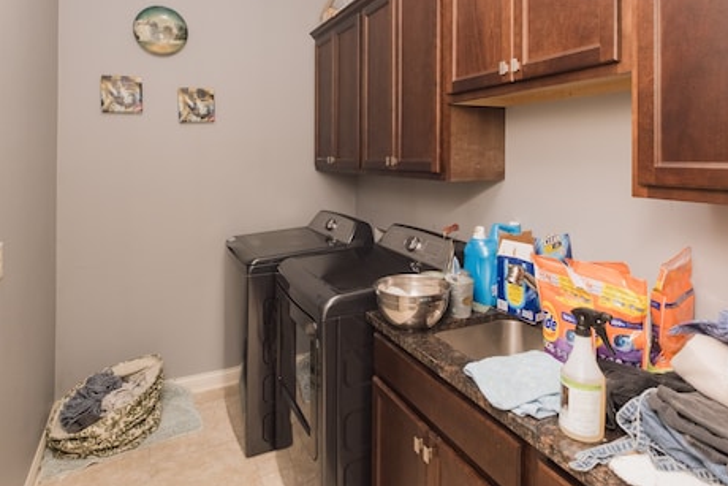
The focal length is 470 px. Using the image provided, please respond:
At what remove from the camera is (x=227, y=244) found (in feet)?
9.38

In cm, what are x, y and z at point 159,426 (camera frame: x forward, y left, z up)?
(267, 111, -99)

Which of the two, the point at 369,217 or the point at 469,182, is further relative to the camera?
the point at 369,217

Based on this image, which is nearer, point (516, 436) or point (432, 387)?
point (516, 436)

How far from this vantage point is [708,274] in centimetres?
125

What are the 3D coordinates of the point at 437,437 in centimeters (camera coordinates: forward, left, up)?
(133, -21, -54)

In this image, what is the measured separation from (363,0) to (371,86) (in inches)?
16.6

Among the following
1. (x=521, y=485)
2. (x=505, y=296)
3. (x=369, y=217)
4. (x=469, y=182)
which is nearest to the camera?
(x=521, y=485)

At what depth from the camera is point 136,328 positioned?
291cm

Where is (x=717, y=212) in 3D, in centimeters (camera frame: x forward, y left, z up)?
(121, -94, 8)

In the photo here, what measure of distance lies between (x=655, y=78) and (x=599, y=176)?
57 centimetres

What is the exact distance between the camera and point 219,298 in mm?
3079

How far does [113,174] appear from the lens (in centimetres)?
273

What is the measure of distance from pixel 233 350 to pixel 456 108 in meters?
2.18

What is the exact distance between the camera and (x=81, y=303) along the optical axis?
2.76m

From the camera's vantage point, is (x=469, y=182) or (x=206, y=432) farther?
(x=206, y=432)

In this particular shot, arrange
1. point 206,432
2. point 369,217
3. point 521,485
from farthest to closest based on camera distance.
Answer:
1. point 369,217
2. point 206,432
3. point 521,485

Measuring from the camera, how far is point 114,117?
2.68 m

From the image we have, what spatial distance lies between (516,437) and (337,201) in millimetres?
2404

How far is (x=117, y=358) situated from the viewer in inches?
113

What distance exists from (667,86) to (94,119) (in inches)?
110

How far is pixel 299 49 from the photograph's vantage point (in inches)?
120

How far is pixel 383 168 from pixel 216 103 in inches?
52.9
